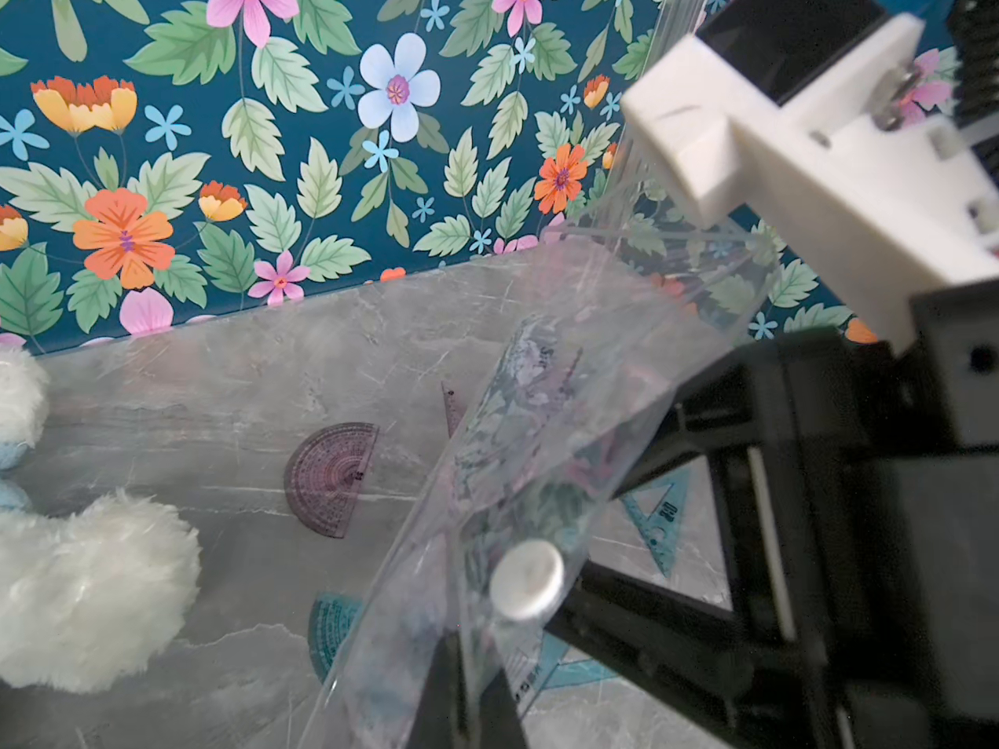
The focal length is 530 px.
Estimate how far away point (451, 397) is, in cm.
47.6
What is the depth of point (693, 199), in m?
0.119
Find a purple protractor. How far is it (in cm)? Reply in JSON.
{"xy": [330, 461], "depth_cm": 40.6}
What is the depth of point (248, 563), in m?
0.338
